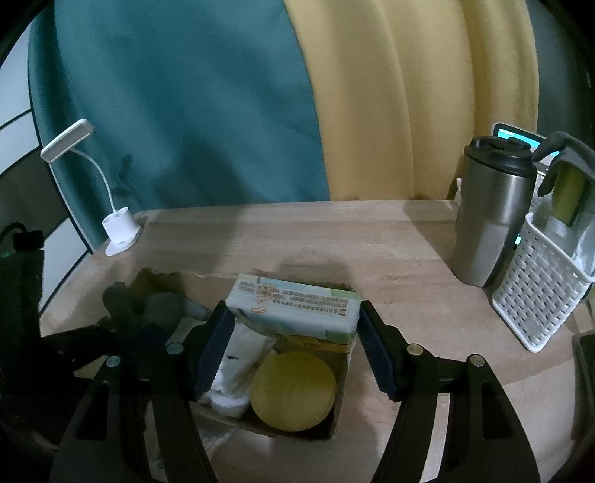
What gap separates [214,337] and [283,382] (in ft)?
0.24

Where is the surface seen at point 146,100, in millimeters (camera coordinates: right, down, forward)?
(-313, -303, 339)

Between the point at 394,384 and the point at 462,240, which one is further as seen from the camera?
the point at 462,240

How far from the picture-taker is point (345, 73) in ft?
0.87

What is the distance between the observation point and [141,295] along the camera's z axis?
0.794 ft

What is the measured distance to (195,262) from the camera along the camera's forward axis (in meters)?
0.36

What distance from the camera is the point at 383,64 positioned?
0.23 meters

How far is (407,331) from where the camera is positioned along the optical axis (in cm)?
20.4

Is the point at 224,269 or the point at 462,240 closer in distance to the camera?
the point at 462,240

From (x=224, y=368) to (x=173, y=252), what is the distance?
312 mm

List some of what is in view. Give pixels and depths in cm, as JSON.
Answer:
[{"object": "tissue pack", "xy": [293, 306], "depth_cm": 10.2}, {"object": "cardboard box", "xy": [340, 375], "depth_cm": 12.9}]

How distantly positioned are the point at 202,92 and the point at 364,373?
1.568 feet

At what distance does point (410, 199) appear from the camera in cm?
40.1

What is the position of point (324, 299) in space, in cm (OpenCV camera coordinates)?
(1.4, 2.5, 10.2)

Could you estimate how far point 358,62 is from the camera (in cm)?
24.5

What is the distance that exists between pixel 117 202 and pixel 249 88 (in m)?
0.56

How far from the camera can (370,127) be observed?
319 mm

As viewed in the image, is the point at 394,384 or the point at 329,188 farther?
the point at 329,188
